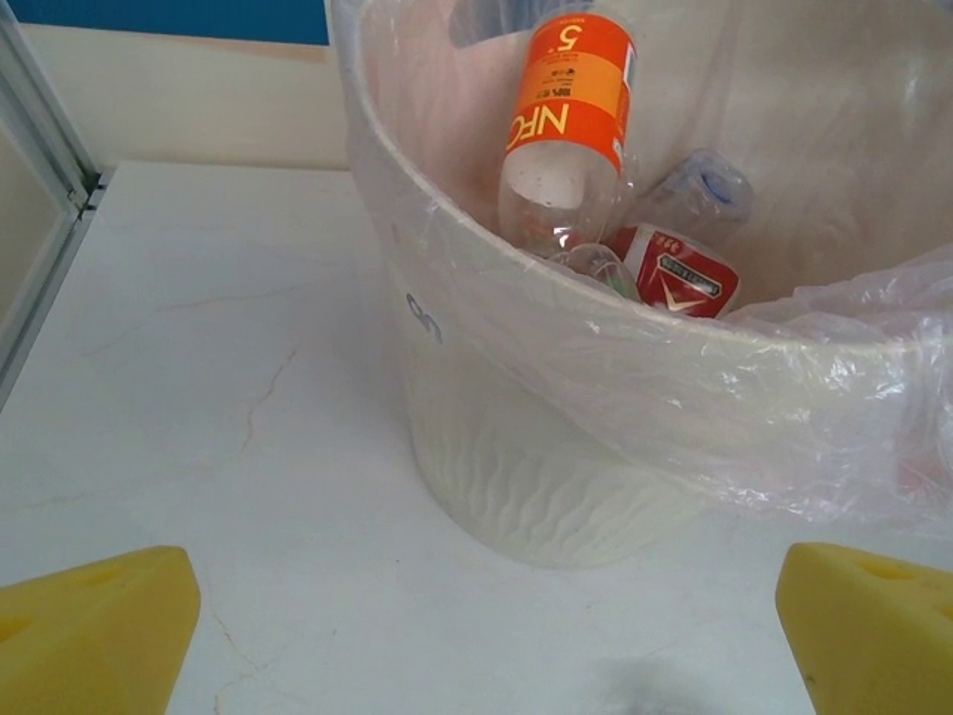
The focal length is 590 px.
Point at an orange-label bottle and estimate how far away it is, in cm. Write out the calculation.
Location: (581, 60)
Edge pixels: (522, 78), (628, 96)
Size in pixels = sqrt((628 - 522)^2 + (96 - 78)^2) = 108 px
True size: about 5.4 cm
Distance from the camera = focal length * true size / size in pixels = 590 * 5.4 / 108 = 29.5 cm
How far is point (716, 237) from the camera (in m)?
0.346
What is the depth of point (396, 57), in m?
0.239
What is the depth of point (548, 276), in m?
0.147
